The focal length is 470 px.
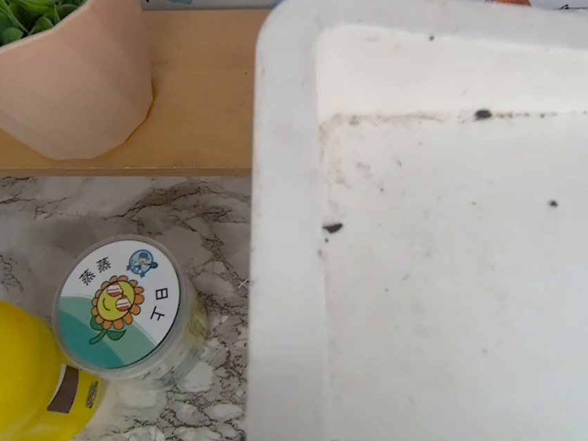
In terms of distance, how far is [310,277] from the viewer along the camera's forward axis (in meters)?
0.095

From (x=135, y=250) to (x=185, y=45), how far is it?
0.171 meters

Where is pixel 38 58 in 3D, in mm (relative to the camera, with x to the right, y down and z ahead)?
(-128, -76, 227)

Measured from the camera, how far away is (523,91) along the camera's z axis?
0.462 feet

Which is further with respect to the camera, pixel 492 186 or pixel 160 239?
pixel 160 239

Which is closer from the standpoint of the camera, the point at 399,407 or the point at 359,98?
the point at 399,407

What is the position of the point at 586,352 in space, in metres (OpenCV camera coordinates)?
(0.075, 0.031, 0.124)

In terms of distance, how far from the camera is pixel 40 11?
9.31 inches

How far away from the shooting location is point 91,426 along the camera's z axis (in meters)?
0.336

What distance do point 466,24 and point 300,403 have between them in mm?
102

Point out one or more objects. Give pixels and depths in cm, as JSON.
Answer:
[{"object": "potted green plant", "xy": [12, 13], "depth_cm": 23.1}, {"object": "small labelled jar", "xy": [123, 311], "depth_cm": 28.3}, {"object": "wooden shelf", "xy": [185, 114], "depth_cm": 35.0}]

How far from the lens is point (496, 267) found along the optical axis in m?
0.130

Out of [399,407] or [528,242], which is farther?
[528,242]

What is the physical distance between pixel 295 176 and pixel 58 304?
0.240m

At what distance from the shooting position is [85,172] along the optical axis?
331mm

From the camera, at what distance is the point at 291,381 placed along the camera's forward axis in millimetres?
86

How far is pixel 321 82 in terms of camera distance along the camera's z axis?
12.8 centimetres

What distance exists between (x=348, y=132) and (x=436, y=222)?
35 millimetres
